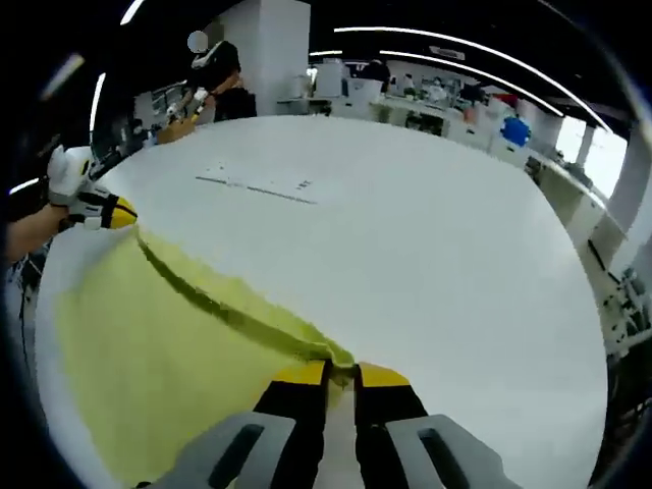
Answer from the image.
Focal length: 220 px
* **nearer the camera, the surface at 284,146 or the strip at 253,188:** The strip at 253,188.
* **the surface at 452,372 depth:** 11.2 cm.
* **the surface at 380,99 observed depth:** 179.2 cm.
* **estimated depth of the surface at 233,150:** 42.4 cm.
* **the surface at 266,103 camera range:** 198.9 cm.
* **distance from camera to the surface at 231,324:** 13.8 cm.
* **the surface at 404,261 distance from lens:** 18.0 cm.
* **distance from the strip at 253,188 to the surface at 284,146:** 20.9 cm.
